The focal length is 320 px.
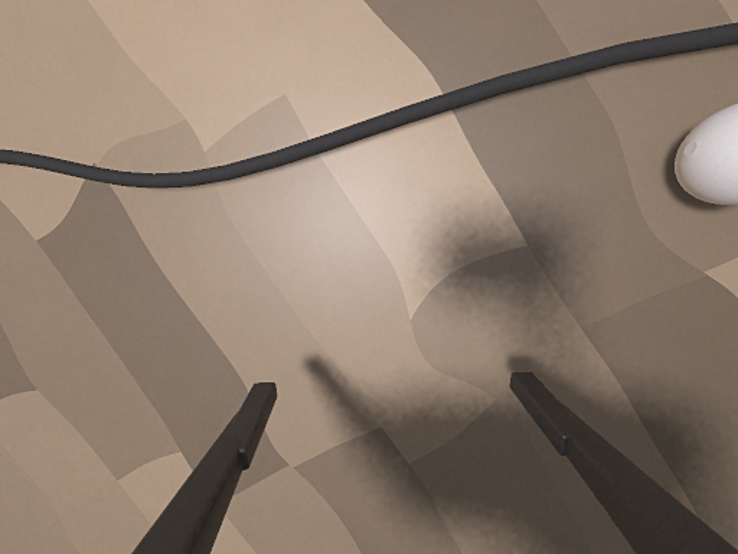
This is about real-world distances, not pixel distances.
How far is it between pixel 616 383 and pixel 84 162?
26.8 cm

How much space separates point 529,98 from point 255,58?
11.7 cm

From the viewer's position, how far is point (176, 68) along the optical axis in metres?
0.142

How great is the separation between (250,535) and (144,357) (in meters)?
0.112

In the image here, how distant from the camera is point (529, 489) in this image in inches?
5.92

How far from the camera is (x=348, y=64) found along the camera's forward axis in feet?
0.439

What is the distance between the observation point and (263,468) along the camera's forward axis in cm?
16.6

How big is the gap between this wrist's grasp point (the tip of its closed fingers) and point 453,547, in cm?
11.0

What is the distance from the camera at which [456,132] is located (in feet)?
0.435

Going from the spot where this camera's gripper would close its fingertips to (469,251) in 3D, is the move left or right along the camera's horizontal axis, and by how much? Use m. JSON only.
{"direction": "right", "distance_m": 0.035}

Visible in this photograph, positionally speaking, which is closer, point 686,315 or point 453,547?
point 686,315

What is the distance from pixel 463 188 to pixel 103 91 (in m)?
0.172

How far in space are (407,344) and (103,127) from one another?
0.580ft

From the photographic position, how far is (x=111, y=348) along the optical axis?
166mm

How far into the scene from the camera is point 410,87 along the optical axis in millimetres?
132

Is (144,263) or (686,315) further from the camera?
(144,263)

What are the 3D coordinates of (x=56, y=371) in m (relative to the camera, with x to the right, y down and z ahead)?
(-0.170, 0.051, 0.172)

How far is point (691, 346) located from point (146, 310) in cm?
25.1

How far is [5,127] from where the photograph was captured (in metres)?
0.156

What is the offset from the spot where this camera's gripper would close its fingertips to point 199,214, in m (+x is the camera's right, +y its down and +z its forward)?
(-0.090, -0.070, 0.033)

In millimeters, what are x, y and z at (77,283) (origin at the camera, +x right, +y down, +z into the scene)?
(-151, 3, 163)

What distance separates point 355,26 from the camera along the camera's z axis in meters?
0.131

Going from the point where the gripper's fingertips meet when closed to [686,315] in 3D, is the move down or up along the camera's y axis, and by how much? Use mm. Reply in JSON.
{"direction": "up", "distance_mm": 24}

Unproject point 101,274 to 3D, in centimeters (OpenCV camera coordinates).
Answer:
(-13.6, -0.1, 16.1)
